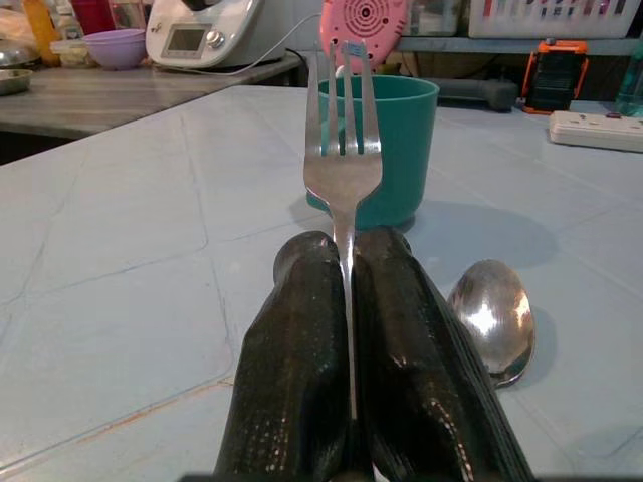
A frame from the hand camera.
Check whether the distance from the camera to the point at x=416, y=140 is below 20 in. Yes
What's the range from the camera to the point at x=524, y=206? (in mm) Approx. 316 mm
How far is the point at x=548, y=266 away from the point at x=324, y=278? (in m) Approx. 0.223 m
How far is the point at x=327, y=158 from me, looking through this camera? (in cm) Approx. 12.7 cm
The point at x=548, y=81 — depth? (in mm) Approx. 530 mm
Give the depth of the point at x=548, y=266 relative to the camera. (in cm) Approx. 24.7 cm
